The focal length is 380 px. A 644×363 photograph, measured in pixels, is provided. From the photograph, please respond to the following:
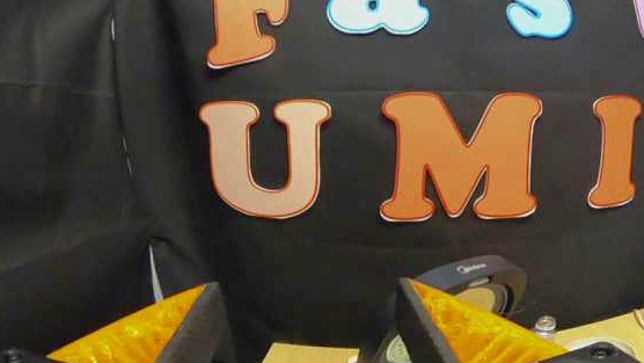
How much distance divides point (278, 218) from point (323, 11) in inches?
22.36

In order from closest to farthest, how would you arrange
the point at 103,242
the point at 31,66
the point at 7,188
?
the point at 7,188 → the point at 31,66 → the point at 103,242

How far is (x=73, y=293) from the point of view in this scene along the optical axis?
64.5 centimetres

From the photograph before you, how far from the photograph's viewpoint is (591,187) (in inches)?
28.93

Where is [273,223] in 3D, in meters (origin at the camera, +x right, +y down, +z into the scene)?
(-0.116, 0.117, 0.895)

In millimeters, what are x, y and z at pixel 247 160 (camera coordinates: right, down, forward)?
(-178, -54, 870)

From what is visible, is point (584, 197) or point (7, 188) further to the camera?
point (584, 197)

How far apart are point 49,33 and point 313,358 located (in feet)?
3.491

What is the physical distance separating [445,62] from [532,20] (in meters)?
0.263

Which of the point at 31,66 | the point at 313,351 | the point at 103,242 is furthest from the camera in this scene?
the point at 313,351

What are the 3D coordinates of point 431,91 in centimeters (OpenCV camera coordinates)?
(24.1, -21.6, 75.7)

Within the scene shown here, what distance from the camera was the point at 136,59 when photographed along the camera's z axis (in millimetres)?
850

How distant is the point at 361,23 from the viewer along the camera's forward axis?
75.8 cm

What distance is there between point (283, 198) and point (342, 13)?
0.510m

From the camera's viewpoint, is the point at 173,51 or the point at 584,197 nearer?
the point at 584,197

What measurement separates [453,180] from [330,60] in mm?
405

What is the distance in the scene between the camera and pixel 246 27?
0.797 metres

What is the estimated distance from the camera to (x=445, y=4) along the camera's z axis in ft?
2.359

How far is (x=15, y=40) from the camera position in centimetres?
50.3

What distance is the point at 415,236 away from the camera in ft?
2.695

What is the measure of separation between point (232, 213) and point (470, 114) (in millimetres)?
633

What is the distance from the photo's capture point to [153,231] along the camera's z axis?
95.0cm
